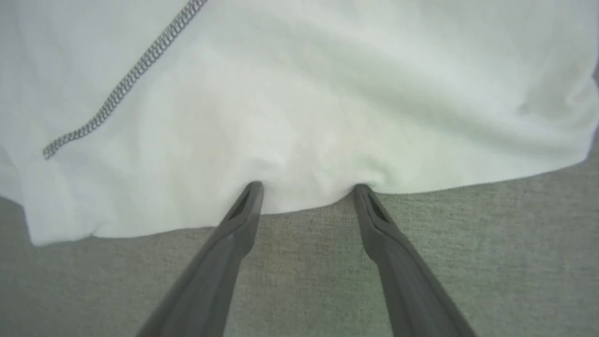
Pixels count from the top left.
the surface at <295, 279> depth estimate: 4.6 inches
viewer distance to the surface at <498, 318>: 4.0 inches
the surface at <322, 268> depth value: 4.5 inches
